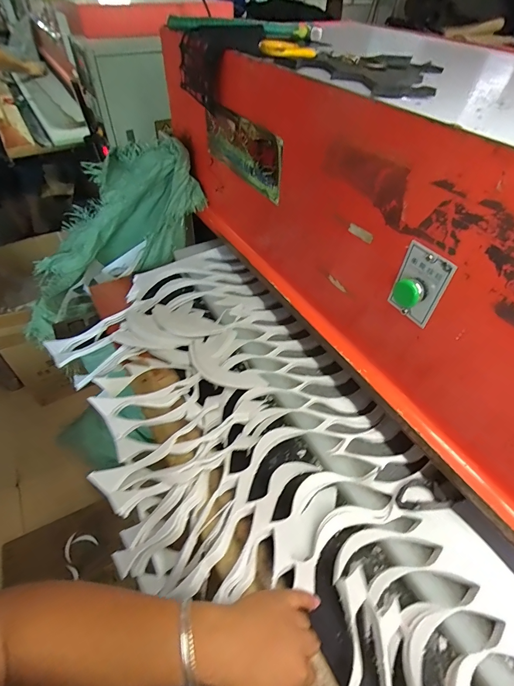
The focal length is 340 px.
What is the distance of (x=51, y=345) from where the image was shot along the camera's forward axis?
0.697m

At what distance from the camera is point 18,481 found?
1.376 m

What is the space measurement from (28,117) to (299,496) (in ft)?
5.606

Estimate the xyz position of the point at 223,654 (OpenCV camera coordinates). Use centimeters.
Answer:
(-3.0, 27.3, 30.0)

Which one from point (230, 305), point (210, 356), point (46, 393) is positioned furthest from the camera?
point (46, 393)

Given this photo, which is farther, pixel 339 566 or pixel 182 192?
pixel 182 192

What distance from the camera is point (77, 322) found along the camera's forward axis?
756 millimetres

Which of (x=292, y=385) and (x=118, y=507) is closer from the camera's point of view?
(x=118, y=507)

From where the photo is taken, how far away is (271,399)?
2.091 feet

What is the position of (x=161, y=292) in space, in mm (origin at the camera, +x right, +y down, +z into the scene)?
(-218, -114, 778)

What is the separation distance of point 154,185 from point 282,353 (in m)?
0.523

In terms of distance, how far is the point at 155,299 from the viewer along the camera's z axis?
2.514 ft

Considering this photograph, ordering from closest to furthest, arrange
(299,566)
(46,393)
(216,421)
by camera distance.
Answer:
(299,566) → (216,421) → (46,393)

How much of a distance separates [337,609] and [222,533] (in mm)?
164

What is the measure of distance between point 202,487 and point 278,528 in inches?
4.48

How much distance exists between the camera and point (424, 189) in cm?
35.8

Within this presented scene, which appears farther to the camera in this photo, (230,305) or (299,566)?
(230,305)

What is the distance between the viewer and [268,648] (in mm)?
314

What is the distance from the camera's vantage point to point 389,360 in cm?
68.6

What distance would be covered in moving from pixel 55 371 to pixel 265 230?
1.203 meters

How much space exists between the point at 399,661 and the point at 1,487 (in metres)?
1.547

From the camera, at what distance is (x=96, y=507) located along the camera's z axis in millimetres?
1251

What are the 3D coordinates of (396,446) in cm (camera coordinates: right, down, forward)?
(22.3, 16.5, 54.6)
